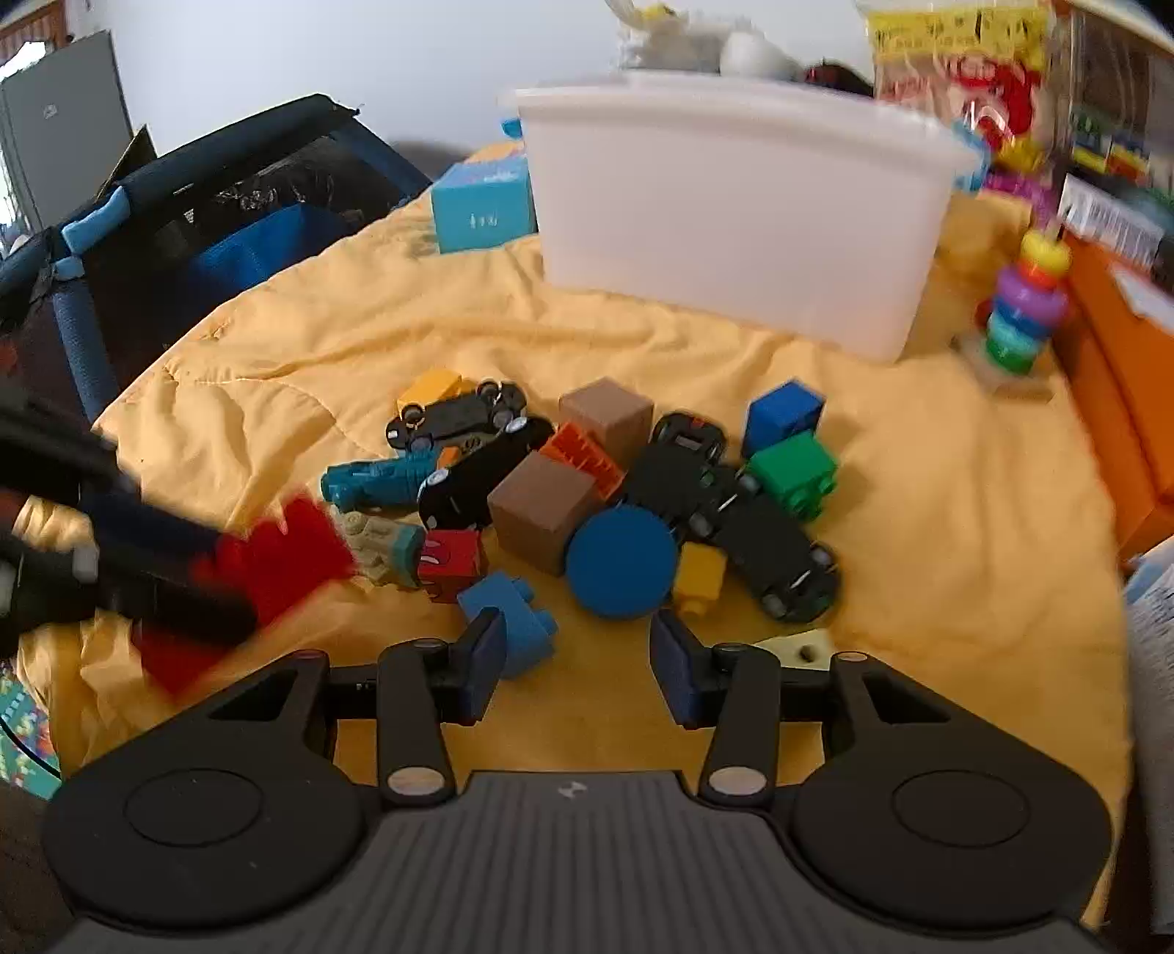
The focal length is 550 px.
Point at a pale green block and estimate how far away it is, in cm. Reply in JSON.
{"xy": [795, 649], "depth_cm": 14.8}
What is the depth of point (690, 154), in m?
0.24
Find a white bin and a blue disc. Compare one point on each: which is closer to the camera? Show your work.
White bin: pixel (734, 213), depth ≈ 25.6 cm
Blue disc: pixel (621, 551), depth ≈ 18.5 cm
Compare the depths: 18.5 < 25.6
Closer to the camera: blue disc
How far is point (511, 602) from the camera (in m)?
0.17
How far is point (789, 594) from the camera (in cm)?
17.2
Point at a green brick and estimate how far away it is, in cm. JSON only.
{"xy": [795, 470], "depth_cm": 19.0}
